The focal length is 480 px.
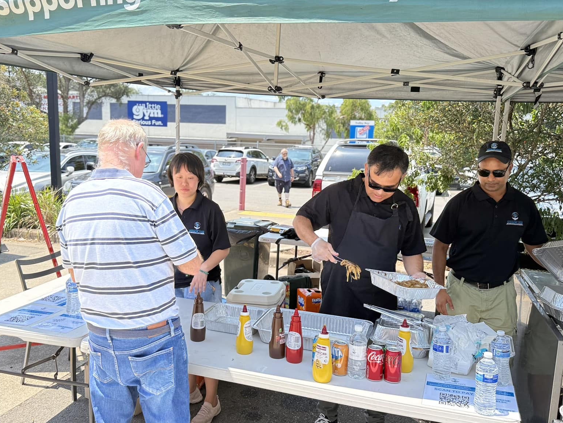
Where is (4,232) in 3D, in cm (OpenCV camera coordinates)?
(-494, 37, 845)

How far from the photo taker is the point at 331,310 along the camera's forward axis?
3186 millimetres

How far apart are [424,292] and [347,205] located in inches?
29.5

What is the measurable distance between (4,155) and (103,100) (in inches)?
1201

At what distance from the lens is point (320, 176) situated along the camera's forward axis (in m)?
9.43

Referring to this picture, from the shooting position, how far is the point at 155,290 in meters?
2.07

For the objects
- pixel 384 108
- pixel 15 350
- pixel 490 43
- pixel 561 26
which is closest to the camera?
pixel 561 26

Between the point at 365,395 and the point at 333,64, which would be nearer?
the point at 365,395

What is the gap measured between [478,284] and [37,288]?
3.21m

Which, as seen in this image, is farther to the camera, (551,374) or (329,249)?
(329,249)

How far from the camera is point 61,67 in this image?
4413 millimetres

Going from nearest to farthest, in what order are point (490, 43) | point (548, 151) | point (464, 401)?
1. point (464, 401)
2. point (490, 43)
3. point (548, 151)

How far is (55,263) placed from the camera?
4381mm

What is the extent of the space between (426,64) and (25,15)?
3.21 m

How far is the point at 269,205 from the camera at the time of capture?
45.8 ft

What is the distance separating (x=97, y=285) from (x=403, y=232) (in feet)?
6.33

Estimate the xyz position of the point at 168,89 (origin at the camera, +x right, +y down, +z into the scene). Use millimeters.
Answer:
(-1385, -1496, 5896)

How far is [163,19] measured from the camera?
216cm

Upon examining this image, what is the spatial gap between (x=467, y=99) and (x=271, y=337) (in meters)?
4.26

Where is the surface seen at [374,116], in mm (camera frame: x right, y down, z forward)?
(6358, -6497, 33253)

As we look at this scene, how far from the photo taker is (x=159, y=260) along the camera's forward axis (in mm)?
2062

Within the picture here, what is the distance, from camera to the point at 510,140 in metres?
6.78

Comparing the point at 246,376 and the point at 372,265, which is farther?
the point at 372,265
